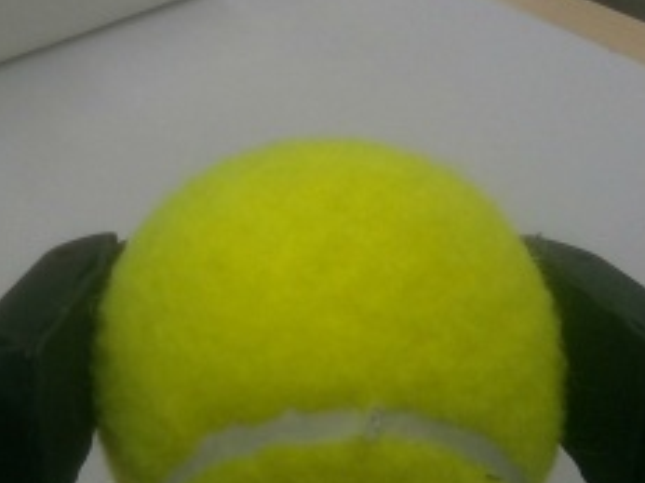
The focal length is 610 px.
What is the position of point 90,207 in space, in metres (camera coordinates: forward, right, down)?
(0.252, -0.100, -0.014)

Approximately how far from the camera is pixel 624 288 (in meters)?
0.084

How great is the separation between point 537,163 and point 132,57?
0.720 feet

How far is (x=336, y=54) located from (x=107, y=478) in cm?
25.6

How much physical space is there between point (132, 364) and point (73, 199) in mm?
201

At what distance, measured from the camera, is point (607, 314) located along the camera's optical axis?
0.080 m

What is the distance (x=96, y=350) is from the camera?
0.263 ft

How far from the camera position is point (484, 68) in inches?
13.74

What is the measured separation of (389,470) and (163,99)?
276 mm

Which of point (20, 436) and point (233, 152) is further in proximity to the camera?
point (233, 152)

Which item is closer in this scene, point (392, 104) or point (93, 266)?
point (93, 266)

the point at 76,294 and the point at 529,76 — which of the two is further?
the point at 529,76

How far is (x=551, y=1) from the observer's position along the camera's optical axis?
45.7cm

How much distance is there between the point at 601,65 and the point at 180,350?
1.176 ft

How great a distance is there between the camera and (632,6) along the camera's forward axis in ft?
6.189

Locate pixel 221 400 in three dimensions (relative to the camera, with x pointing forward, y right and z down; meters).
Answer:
(0.066, -0.011, 0.017)

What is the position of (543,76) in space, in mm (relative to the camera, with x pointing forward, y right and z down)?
(348, 121, -91)

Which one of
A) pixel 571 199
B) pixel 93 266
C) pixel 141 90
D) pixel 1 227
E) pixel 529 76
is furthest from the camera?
pixel 529 76

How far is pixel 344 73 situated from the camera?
0.334m

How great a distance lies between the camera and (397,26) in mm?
373

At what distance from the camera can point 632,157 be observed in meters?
0.307

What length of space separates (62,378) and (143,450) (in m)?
0.013

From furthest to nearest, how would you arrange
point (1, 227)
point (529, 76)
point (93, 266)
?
point (529, 76), point (1, 227), point (93, 266)
